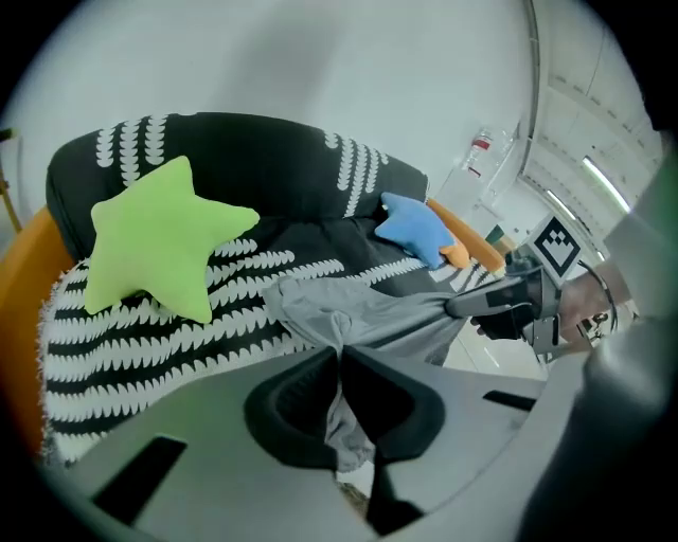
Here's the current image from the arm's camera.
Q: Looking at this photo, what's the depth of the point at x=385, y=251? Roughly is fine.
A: 53 cm.
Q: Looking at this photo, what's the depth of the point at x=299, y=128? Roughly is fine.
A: 36 cm.
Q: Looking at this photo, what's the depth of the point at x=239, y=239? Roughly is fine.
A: 35 cm.
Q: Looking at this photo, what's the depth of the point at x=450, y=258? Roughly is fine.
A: 64 cm.
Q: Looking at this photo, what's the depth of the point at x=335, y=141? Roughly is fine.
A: 43 cm.
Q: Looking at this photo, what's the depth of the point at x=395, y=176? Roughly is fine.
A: 65 cm.
